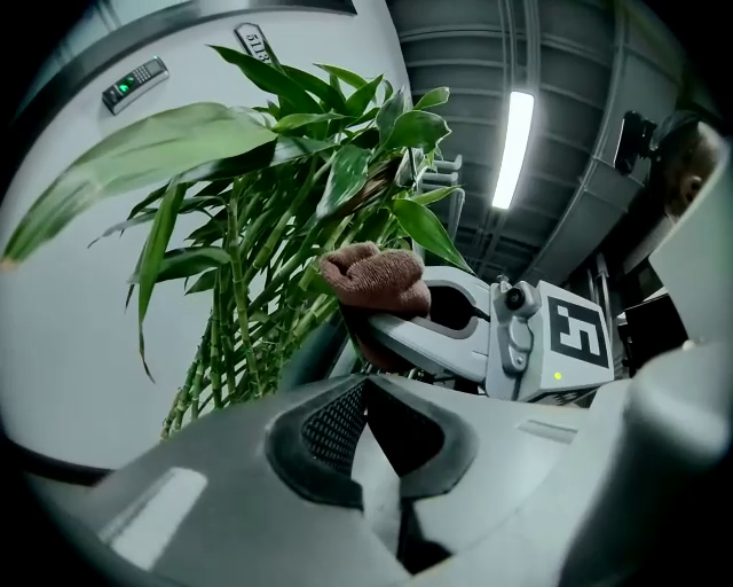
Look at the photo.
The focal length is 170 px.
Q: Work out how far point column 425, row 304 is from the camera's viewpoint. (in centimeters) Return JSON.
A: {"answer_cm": 12.0}
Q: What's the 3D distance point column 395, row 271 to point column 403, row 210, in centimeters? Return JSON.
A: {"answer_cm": 27.4}
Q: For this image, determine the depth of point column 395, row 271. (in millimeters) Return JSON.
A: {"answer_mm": 92}
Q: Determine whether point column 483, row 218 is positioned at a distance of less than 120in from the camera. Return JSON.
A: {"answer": true}
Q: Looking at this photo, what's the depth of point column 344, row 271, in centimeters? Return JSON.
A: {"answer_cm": 9.6}
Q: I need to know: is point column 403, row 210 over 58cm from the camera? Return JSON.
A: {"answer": false}
